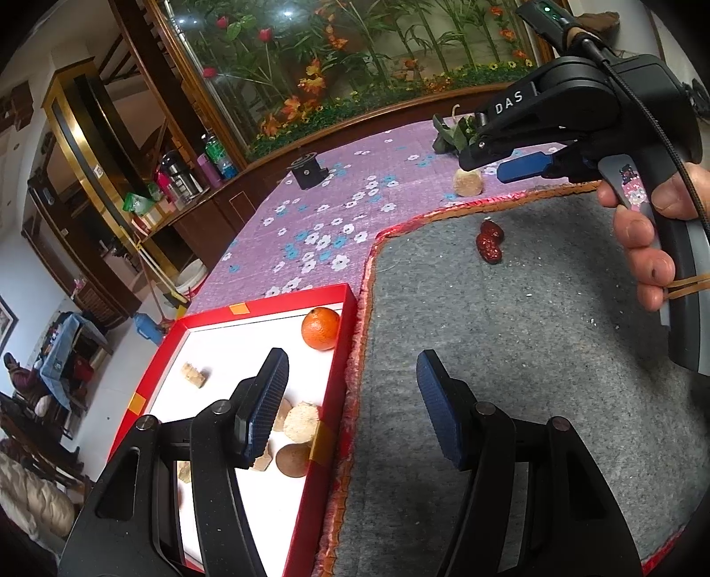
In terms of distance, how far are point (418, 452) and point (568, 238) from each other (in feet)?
0.745

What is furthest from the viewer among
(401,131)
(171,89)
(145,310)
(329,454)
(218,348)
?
(145,310)

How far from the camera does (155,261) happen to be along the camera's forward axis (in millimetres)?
1771

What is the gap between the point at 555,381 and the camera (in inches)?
5.05

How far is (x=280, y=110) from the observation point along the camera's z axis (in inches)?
46.61

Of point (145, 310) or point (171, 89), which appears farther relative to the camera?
point (145, 310)

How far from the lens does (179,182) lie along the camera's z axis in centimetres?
149.4

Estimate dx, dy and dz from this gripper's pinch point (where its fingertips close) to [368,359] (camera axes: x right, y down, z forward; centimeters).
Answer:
(1.3, 1.7, 6.9)

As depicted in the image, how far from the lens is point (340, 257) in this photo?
32.1 cm

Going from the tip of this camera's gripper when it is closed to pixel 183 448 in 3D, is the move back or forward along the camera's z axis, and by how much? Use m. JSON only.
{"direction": "back", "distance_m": 0.071}

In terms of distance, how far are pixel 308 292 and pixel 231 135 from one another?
4.853 feet

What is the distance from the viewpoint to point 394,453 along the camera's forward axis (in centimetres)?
14.2

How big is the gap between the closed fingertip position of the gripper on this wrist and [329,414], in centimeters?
5.2

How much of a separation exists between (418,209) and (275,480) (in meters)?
0.324

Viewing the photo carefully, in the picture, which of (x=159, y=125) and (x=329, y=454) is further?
(x=159, y=125)

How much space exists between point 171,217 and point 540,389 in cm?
198.5

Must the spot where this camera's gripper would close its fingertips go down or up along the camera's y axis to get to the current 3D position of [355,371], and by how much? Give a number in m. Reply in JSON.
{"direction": "down", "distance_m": 0.025}

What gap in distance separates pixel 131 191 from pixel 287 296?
217.0 cm

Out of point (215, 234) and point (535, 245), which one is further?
point (215, 234)

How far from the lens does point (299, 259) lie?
35.6 centimetres

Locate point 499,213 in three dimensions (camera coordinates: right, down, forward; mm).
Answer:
(157, -82, 253)

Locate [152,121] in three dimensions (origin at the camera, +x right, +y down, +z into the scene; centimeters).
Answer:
(-155.2, -131.1, 139.8)

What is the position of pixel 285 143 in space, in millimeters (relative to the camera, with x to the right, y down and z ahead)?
(-359, -791, 1298)

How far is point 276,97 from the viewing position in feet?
3.734

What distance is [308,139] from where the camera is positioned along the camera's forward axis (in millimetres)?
1224

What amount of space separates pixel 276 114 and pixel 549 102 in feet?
4.894

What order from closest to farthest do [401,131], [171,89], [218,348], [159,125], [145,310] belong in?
[218,348]
[401,131]
[171,89]
[159,125]
[145,310]
